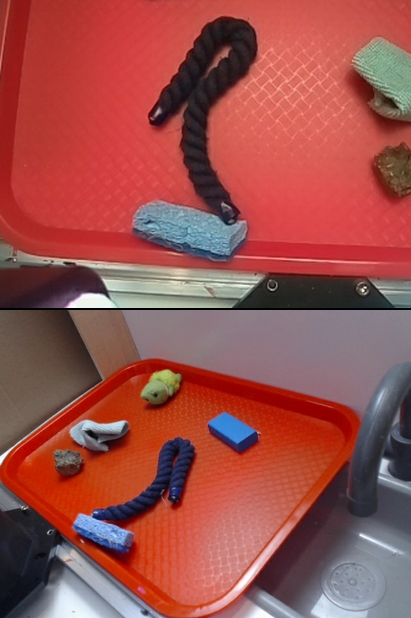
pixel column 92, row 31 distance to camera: 30.7 cm
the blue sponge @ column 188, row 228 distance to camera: 26.8 cm
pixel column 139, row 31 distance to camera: 30.2 cm
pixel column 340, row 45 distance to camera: 28.2 cm
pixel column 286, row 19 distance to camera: 28.8 cm
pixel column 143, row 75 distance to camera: 29.9 cm
